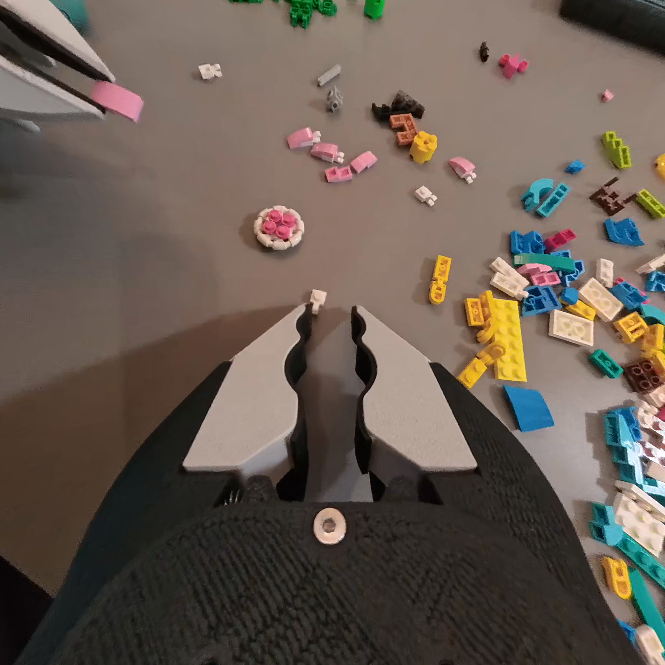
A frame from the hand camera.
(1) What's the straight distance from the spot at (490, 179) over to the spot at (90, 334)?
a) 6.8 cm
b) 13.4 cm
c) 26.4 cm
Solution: c
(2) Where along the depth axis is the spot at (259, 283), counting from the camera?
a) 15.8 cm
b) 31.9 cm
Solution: a
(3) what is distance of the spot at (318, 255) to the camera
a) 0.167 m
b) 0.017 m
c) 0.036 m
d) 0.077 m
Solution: a
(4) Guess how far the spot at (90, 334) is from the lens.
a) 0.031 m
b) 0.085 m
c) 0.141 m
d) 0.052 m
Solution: c
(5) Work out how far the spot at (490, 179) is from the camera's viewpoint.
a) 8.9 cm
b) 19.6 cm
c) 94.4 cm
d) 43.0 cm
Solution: b
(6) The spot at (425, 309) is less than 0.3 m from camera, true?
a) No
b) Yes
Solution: b
